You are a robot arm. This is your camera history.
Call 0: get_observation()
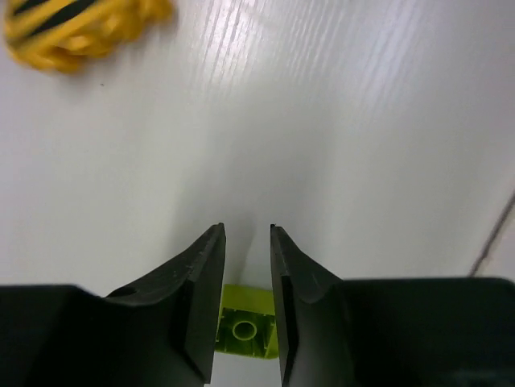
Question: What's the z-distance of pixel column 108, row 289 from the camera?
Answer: It's roughly 7.2 inches from the lens.

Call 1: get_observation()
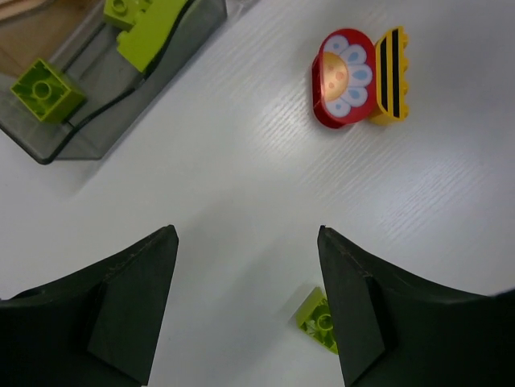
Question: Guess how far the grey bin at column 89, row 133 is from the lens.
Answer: Looks like 9.7 inches.

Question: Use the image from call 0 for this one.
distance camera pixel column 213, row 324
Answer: It's about 4.5 inches away.

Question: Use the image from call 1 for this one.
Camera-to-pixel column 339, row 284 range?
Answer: 4.4 inches.

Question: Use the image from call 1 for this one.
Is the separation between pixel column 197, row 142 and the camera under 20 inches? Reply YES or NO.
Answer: YES

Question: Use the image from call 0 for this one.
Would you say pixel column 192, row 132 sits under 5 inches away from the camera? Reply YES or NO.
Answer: NO

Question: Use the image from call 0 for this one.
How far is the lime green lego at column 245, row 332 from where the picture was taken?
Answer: It's roughly 6.8 inches from the lens.

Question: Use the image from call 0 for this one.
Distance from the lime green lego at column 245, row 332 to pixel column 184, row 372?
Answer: 4.1 inches

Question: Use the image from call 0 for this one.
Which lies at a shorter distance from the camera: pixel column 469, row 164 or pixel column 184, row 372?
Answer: Closer: pixel column 184, row 372

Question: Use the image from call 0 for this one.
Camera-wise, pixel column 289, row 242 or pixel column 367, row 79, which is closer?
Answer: Pixel column 289, row 242 is closer.

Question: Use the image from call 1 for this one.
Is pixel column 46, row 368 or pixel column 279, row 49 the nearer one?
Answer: The closer one is pixel column 46, row 368.

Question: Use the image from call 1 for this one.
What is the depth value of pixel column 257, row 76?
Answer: Looks like 9.5 inches.

